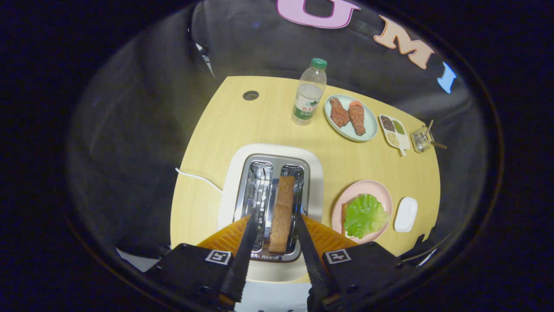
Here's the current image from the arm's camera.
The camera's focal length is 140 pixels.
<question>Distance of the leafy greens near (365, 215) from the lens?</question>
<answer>It's about 29.2 cm away.</answer>
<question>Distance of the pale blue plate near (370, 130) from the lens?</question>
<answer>It's about 41.7 cm away.</answer>
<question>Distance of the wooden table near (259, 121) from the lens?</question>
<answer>It's about 40.7 cm away.</answer>
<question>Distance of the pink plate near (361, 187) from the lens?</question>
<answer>It's about 32.9 cm away.</answer>
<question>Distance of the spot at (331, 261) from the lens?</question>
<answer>It's about 5.6 cm away.</answer>
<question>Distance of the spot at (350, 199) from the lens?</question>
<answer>It's about 32.2 cm away.</answer>
